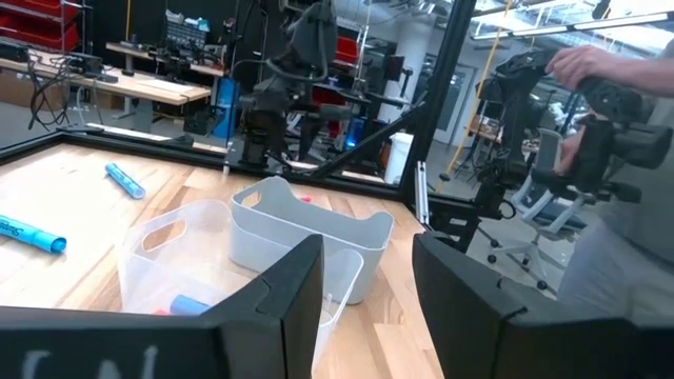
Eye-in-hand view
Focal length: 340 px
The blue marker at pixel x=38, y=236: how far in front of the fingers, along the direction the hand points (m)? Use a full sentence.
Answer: The remaining forward travel before the fingers are even with the blue marker at pixel x=38, y=236 is 0.225 m.
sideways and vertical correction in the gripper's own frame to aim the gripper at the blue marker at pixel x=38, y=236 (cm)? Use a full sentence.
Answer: The sideways and vertical offset from the gripper's axis to the blue marker at pixel x=38, y=236 is 33.3 cm to the left and 11.1 cm down.
